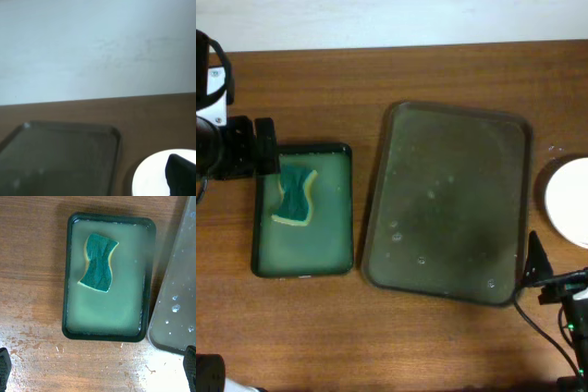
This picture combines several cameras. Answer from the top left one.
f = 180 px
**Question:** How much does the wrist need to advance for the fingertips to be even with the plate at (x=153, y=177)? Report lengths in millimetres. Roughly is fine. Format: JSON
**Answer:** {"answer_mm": 154}

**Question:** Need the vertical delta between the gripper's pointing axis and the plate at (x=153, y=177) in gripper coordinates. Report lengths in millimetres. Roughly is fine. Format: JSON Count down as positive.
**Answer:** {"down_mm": 188}

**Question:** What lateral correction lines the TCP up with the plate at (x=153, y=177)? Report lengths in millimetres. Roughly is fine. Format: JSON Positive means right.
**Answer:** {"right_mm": 128}

